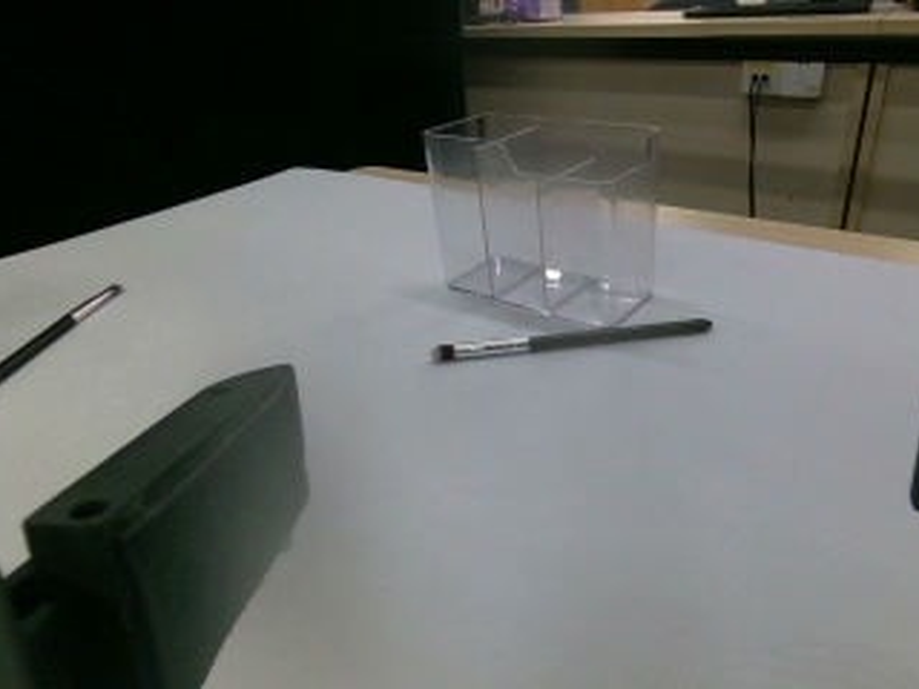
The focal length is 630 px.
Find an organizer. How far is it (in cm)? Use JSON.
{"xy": [544, 182], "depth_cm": 32.6}
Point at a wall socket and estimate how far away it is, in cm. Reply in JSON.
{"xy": [791, 78], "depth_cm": 135.3}
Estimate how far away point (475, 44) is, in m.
1.44
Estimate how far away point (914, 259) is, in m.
0.47
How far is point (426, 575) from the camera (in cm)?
21.4
